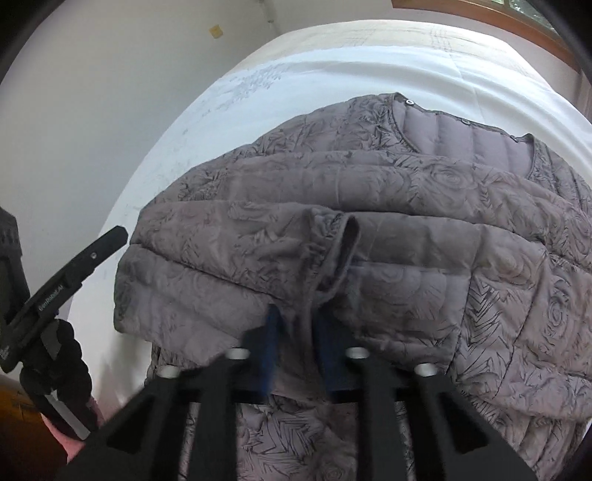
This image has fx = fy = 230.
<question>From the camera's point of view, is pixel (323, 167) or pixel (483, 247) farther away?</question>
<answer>pixel (323, 167)</answer>
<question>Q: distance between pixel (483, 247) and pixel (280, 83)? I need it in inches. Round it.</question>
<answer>16 inches</answer>
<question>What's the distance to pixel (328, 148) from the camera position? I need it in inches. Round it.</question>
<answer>7 inches</answer>
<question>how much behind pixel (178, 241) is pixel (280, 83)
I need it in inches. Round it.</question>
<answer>7 inches</answer>
